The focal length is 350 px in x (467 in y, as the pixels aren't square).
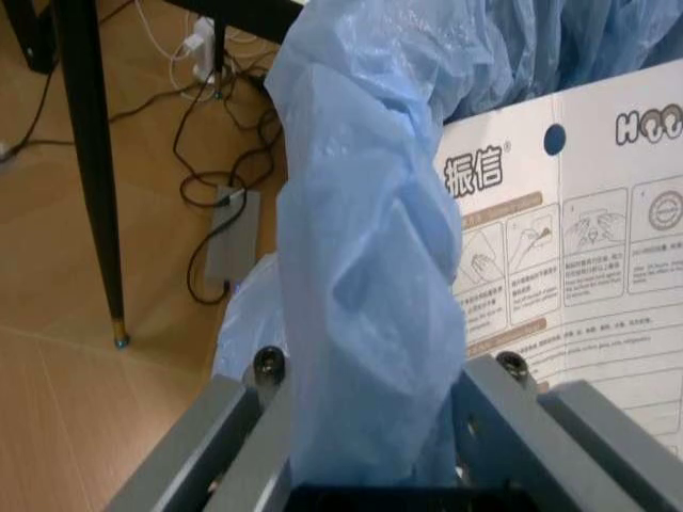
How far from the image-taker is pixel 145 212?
1055 mm

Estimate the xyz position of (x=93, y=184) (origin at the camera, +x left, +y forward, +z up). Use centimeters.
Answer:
(41.5, 57.9, 10.1)

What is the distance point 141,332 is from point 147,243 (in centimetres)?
21.1

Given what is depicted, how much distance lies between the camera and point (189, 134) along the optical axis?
1214 millimetres

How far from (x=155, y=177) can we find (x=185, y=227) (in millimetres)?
178

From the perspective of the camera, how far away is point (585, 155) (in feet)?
0.469

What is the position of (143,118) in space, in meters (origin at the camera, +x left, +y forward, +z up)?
(0.680, 1.191, 0.375)

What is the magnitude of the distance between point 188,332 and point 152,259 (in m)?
0.206

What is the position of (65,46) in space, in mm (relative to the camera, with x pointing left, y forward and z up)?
(356, 446, 212)

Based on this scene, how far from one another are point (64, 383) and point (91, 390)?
0.198 ft

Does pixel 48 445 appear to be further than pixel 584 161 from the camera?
Yes

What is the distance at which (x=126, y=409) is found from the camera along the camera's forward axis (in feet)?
2.743

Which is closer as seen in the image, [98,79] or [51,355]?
[98,79]

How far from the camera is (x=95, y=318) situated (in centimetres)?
90.0

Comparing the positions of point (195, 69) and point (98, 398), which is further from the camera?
point (195, 69)

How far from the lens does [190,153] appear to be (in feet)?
3.883

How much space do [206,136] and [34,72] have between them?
1.863 feet

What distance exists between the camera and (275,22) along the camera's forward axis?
12.64 inches

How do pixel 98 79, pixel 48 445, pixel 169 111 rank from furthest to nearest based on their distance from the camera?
pixel 169 111
pixel 48 445
pixel 98 79

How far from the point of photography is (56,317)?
876mm

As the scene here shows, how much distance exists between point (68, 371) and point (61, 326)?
0.096m

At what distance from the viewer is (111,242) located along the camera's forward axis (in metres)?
0.667

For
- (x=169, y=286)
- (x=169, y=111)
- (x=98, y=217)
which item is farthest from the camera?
(x=169, y=111)
